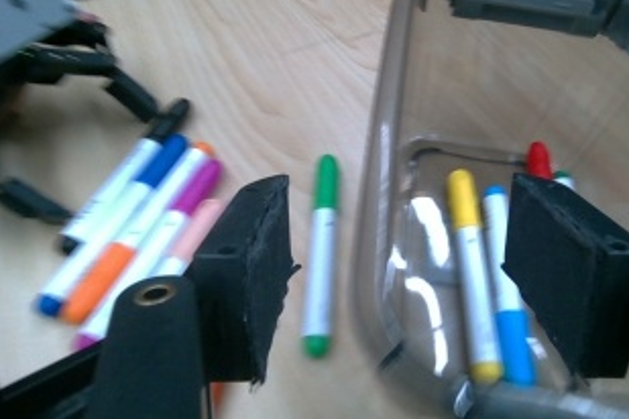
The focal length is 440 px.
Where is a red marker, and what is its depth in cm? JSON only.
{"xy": [538, 153], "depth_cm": 31.9}
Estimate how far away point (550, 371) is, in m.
0.248
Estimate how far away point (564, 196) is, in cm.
8.9
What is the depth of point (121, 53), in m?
0.375
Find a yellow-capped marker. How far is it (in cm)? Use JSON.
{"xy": [483, 352], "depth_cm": 23.4}
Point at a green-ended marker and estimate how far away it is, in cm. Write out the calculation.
Location: (322, 253)
Edge pixels: (314, 357), (331, 156)
Size in pixels = sqrt((331 - 314)^2 + (357 - 156)^2) = 202 px
Actual size: about 13.0 cm
Distance = focal length * actual size / size in pixels = 440 * 13.0 / 202 = 28.3 cm
